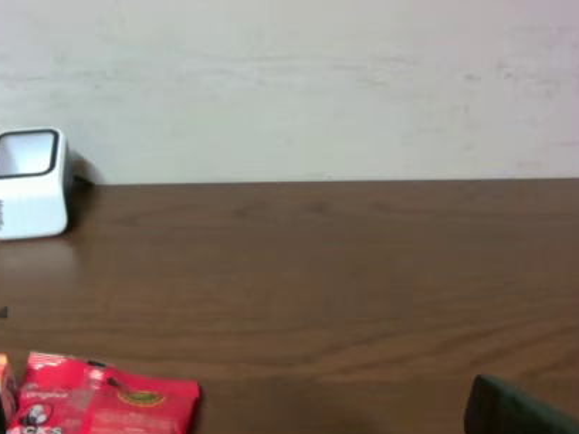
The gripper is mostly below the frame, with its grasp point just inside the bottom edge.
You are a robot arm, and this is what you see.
1. how far sideways is the red snack packet at (97, 430) from the tool tip
(Unit: millimetres) Tell me briefly.
Approximately 69 mm to the left.
2. Is it an upward or downward move in the gripper's image to point at the red snack packet at (97, 430)? Tell me briefly.
Down.
3. The red snack packet at (97, 430): how far in front of the fingers, along the direction the hand points, in millimetres? Tell me briefly.
Estimated 109 mm.
